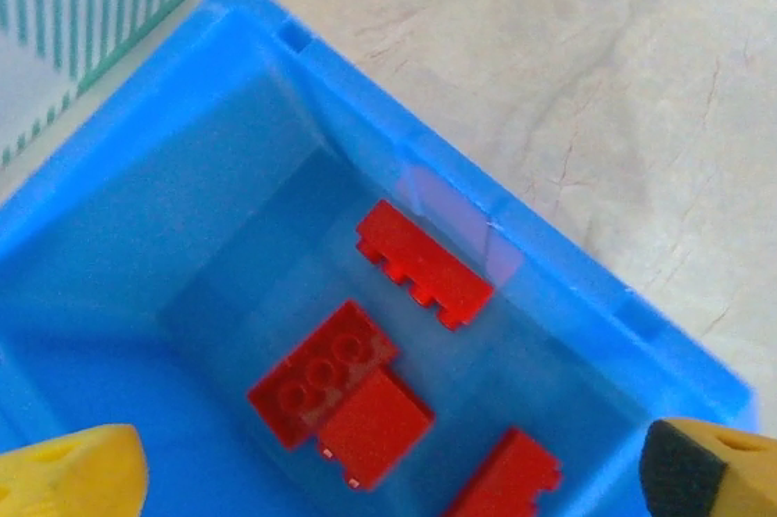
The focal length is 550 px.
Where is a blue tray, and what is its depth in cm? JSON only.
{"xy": [177, 248], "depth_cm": 25.1}
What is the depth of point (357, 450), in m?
0.220
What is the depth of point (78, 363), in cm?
20.3
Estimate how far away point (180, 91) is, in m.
0.191
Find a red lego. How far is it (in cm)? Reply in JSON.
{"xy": [394, 241], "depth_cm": 23.9}
